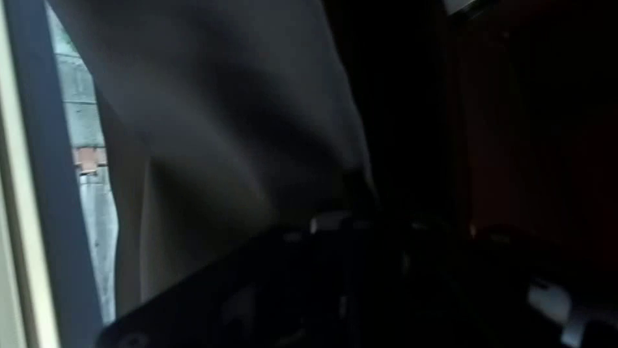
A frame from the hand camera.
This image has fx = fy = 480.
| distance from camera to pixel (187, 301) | 0.096 m |
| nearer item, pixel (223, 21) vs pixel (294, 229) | pixel (294, 229) |
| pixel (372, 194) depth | 0.152 m |
